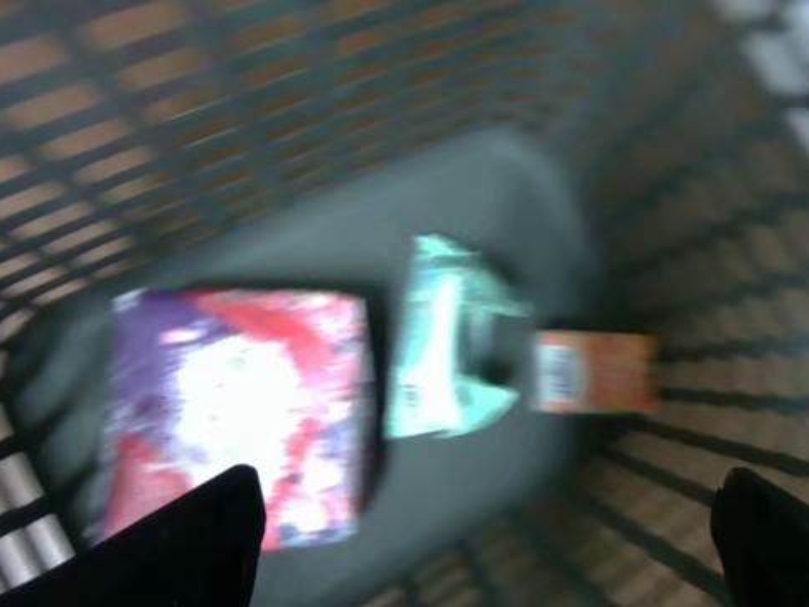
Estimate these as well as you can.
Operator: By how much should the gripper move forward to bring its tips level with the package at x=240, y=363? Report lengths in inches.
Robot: 6.5 inches
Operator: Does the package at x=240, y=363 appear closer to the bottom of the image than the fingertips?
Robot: no
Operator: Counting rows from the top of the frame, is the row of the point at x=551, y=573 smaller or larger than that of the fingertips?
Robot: larger
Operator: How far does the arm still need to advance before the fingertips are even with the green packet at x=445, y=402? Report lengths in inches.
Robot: 7.5 inches
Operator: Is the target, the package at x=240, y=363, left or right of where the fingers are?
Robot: left
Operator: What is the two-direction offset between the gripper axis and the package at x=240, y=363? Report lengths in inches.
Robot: left 4.9 inches; down 3.0 inches
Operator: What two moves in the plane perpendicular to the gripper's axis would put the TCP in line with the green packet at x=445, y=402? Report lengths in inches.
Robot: left 0.9 inches; down 4.6 inches
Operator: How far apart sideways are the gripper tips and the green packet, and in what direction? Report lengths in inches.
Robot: left 0.9 inches
